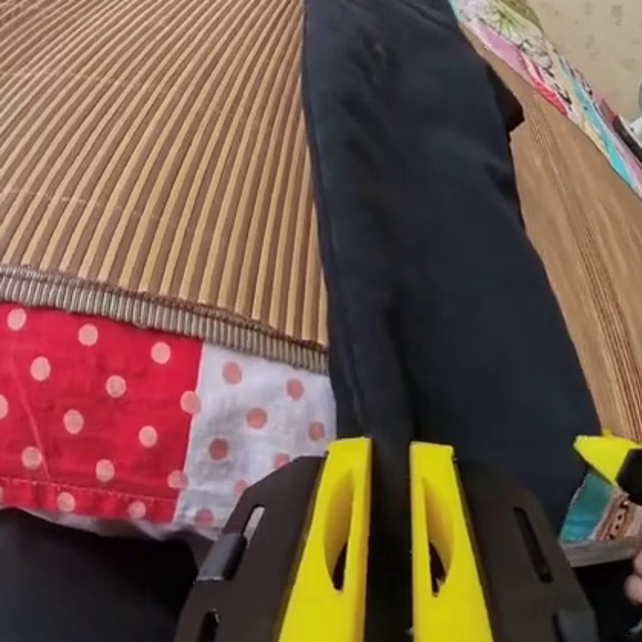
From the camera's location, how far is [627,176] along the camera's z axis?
1.35 metres

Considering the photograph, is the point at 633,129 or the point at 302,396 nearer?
the point at 302,396

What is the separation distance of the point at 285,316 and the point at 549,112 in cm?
115.0

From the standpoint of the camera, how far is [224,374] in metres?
0.27

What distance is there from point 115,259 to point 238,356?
99mm

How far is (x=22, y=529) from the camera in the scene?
21.4 centimetres

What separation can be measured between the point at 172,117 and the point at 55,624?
372 millimetres

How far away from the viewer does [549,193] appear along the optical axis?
29.27 inches

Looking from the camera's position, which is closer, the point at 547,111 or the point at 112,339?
the point at 112,339

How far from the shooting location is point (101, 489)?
0.23m

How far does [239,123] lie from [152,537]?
1.125 feet

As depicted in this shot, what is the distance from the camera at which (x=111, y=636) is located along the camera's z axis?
0.650ft

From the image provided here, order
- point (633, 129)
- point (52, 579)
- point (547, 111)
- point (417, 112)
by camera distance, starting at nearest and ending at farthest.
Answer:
point (52, 579) < point (417, 112) < point (547, 111) < point (633, 129)

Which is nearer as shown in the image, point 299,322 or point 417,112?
point 299,322

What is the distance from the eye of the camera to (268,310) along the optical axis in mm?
297

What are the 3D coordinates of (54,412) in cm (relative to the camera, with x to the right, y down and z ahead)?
(-15.2, 4.1, 22.1)

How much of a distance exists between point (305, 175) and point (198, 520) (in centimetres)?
29.4

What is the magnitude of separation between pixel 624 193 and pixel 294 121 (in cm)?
123.5

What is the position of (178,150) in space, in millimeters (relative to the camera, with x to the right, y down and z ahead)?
(-111, -136, 331)

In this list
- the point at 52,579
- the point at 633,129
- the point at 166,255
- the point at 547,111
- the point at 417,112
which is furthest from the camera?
the point at 633,129

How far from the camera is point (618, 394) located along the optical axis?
556 millimetres

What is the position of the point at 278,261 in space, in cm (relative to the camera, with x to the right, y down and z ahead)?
(-3.1, -4.4, 32.5)

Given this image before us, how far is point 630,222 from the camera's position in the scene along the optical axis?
1.05 m
